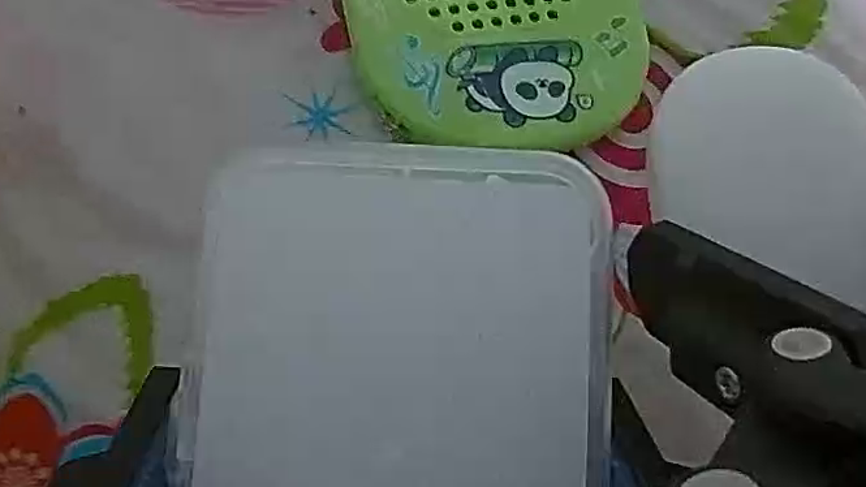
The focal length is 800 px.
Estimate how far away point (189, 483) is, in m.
0.096
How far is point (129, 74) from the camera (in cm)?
18.8
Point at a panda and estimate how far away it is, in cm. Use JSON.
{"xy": [518, 78], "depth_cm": 18.4}
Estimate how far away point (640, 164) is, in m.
0.186
